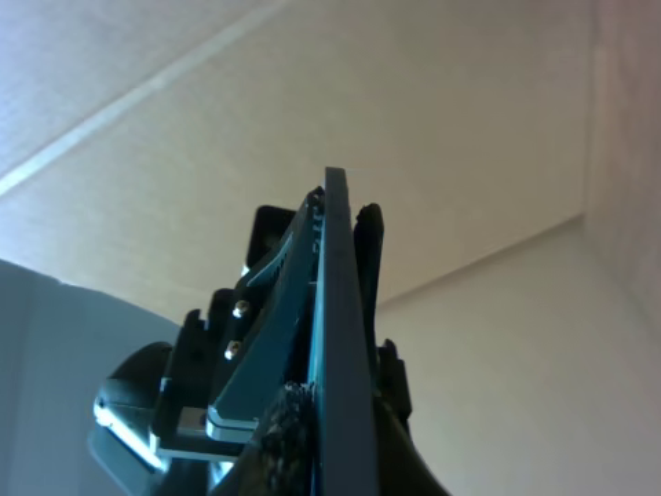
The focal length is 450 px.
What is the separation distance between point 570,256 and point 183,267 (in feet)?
2.50

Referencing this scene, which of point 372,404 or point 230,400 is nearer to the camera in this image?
point 372,404

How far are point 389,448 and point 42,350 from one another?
260.3cm

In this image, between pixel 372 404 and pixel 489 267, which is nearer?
pixel 372 404

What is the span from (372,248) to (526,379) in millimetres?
821

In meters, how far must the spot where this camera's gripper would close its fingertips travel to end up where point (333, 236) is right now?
0.04

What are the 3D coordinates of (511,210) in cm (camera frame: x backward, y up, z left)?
(-79.7, 6.8, -32.8)

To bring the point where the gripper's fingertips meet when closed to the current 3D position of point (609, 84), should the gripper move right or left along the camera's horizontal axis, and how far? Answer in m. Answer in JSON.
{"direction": "right", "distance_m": 0.341}

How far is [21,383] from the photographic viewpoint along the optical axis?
84.53 inches

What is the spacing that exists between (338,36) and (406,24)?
72 millimetres

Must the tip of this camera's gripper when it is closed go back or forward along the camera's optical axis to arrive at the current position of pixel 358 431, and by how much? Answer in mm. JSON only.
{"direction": "back", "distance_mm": 27}

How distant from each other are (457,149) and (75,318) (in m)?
2.18

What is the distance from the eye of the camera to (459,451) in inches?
32.85

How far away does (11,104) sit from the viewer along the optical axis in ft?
1.37

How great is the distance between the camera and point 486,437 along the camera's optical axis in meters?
0.82

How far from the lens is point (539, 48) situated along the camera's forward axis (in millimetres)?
510

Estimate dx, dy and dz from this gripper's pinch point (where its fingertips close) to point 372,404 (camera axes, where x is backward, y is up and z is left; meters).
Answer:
(0.019, 0.008, -0.004)

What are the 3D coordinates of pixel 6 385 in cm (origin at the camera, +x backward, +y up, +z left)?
(-213.2, -64.5, 152.4)

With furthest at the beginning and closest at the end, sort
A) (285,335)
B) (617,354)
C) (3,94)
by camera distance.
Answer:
(617,354)
(3,94)
(285,335)

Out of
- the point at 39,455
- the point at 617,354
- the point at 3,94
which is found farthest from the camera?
the point at 39,455

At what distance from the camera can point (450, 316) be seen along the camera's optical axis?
942mm

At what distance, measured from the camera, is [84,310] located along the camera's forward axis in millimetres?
2191

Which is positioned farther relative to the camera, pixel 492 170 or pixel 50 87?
pixel 492 170

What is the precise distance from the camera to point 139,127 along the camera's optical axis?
47.1 centimetres

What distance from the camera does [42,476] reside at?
1.86m

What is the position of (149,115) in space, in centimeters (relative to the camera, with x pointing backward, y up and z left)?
(-46.1, 13.6, 18.5)

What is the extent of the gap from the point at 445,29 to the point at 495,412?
0.68m
